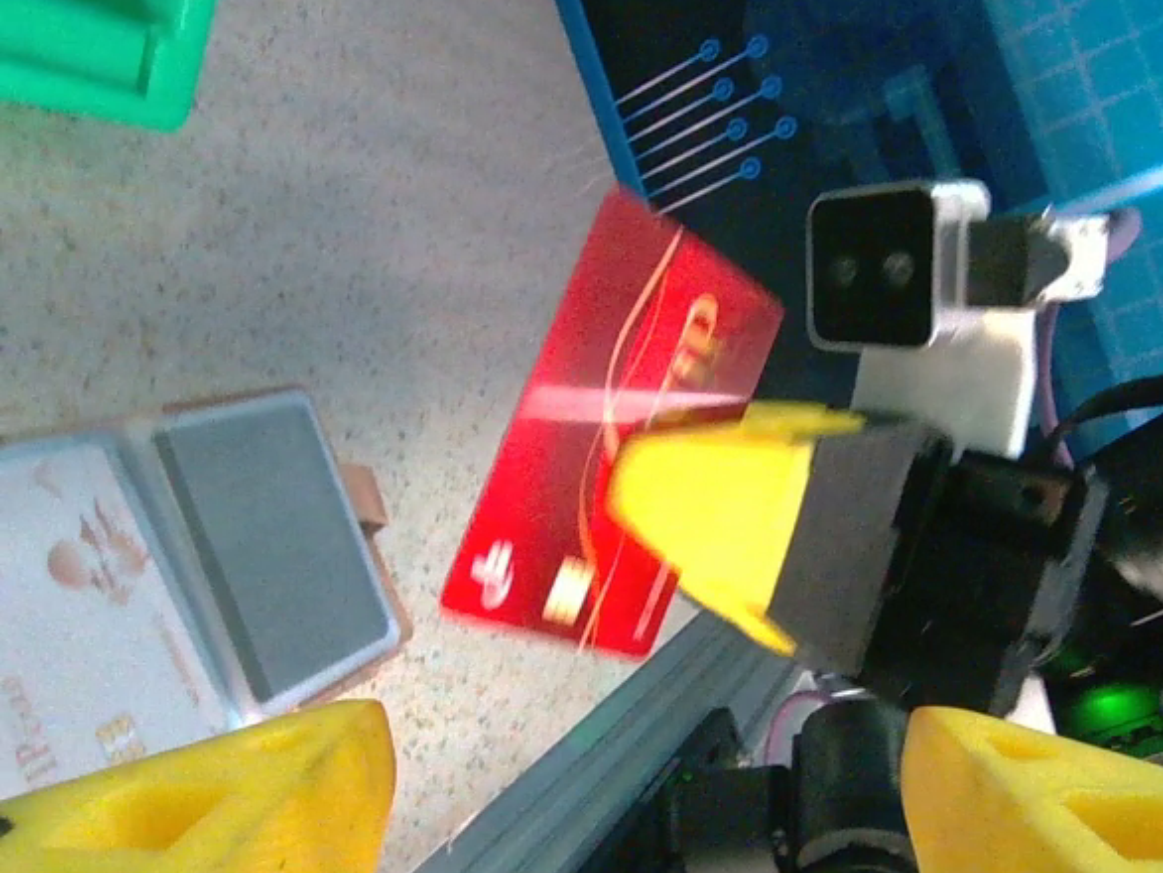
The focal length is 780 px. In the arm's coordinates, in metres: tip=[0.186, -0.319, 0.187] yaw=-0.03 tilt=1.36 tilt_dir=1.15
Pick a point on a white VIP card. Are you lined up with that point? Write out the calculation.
White VIP card: pixel (108, 685)
Spot straight below the gripper: left of the picture
Offset right in the picture ≈ 0.010 m
Offset up in the picture ≈ 0.042 m
Picture right, in the arm's axes = (cos(yaw), sin(yaw)) = (cos(-0.03), sin(-0.03)) = (1.000, -0.030)
Picture up, in the arm's axes = (-sin(yaw), cos(yaw)) = (0.030, 1.000)
Move = offset right × picture right + offset up × picture up = 0.010 × (1.000, -0.030) + 0.042 × (0.030, 1.000) = (0.011, 0.042) m
Target = tip + move = (0.186, -0.319) + (0.011, 0.042) = (0.197, -0.277) m
Length of the move = √(0.011² + 0.042²) = 0.043 m
Lined up (within 0.02 m)? 0.043 ≥ 0.02, so no
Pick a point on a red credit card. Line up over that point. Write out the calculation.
Red credit card: pixel (663, 332)
Spot straight below the gripper: left of the picture
Offset right in the picture ≈ 0.012 m
Offset up in the picture ≈ 0.086 m
Picture right, in the arm's axes = (cos(yaw), sin(yaw)) = (cos(-0.03), sin(-0.03)) = (1.000, -0.030)
Picture up, in the arm's axes = (-sin(yaw), cos(yaw)) = (0.030, 1.000)
Move = offset right × picture right + offset up × picture up = 0.012 × (1.000, -0.030) + 0.086 × (0.030, 1.000) = (0.015, 0.086) m
Target = tip + move = (0.186, -0.319) + (0.015, 0.086) = (0.201, -0.233) m
Length of the move = √(0.015² + 0.086²) = 0.087 m
Lined up before moving (within 0.02 m)? 0.087 ≥ 0.02, so no
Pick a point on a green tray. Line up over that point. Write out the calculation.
Green tray: pixel (112, 54)
Spot straight below the gripper: left of the picture
Offset right in the picture ≈ -0.073 m, after correcting for the viewing angle (in raw pixels, the point is right of the landing spot)
Offset up in the picture ≈ 0.190 m
Picture right, in the arm's axes = (cos(yaw), sin(yaw)) = (cos(-0.03), sin(-0.03)) = (1.000, -0.030)
Picture up, in the arm's axes = (-sin(yaw), cos(yaw)) = (0.030, 1.000)
Move = offset right × picture right + offset up × picture up = -0.073 × (1.000, -0.030) + 0.190 × (0.030, 1.000) = (-0.067, 0.192) m
Target = tip + move = (0.186, -0.319) + (-0.067, 0.192) = (0.119, -0.127) m
Length of the move = √((-0.067)² + 0.192²) = 0.203 m
Lined up before moving (within 0.02 m)? 0.203 ≥ 0.02, so no
